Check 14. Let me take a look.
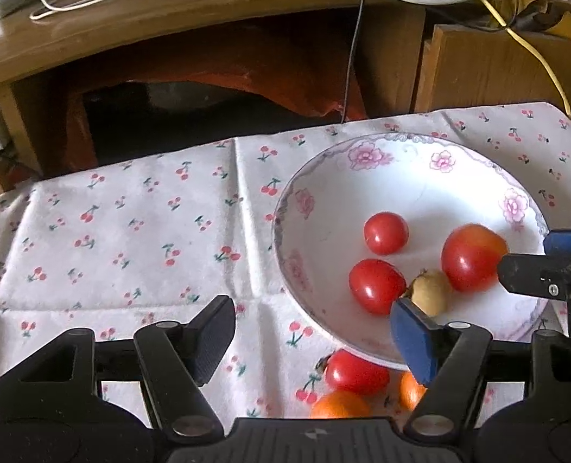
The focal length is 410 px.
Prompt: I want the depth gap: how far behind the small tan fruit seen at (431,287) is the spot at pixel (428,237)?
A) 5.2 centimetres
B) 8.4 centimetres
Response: A

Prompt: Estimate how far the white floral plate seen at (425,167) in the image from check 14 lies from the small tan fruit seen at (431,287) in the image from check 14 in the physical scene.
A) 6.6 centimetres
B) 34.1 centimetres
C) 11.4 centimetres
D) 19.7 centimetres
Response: C

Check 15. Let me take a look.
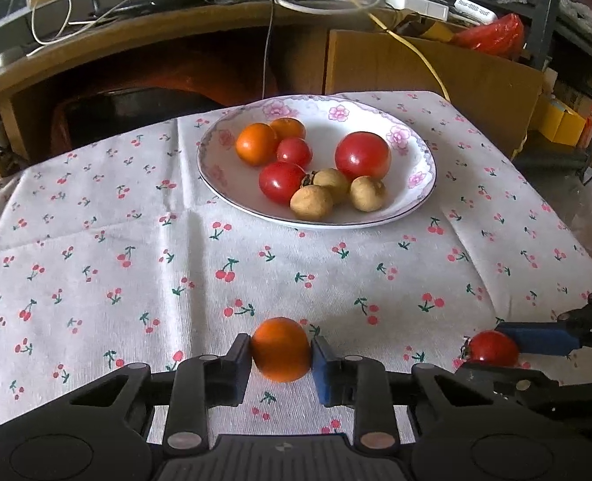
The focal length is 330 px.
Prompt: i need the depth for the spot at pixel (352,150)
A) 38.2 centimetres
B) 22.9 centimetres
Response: B

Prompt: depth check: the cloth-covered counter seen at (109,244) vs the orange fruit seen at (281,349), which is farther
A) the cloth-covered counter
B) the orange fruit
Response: A

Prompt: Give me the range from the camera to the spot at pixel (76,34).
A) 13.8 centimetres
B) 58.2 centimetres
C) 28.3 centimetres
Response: C

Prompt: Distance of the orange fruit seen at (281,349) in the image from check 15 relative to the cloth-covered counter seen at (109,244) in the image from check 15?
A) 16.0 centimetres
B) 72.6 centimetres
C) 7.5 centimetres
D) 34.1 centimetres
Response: A

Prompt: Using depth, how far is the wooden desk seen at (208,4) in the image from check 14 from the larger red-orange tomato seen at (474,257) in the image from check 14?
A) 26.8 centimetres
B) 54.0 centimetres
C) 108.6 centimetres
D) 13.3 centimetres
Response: A

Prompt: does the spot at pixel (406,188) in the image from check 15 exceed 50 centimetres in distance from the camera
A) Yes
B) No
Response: B

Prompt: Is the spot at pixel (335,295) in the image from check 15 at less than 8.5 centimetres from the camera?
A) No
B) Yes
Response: A

